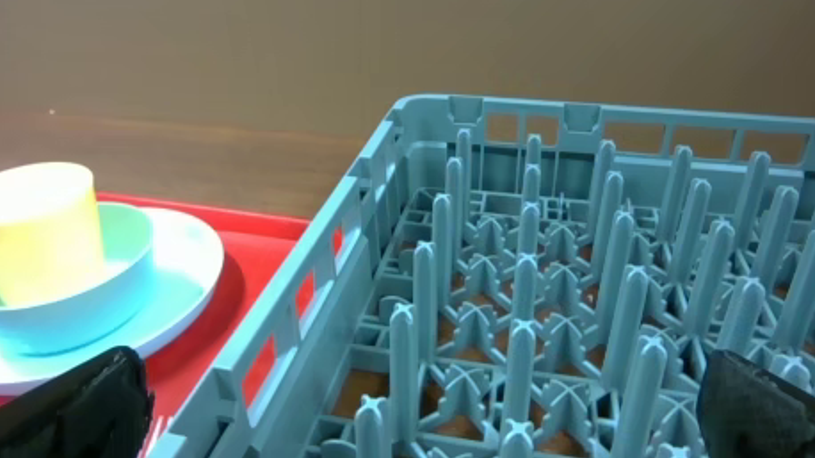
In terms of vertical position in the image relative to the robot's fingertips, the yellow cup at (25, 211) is further up.
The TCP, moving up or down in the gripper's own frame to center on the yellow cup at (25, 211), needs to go 8.9 cm down.
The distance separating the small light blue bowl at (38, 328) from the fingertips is 31.3 cm.
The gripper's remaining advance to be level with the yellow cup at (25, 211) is 21.3 cm.
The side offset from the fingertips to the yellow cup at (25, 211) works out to 22.8 cm left.
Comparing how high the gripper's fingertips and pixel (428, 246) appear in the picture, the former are lower.
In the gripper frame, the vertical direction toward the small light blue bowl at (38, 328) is down.
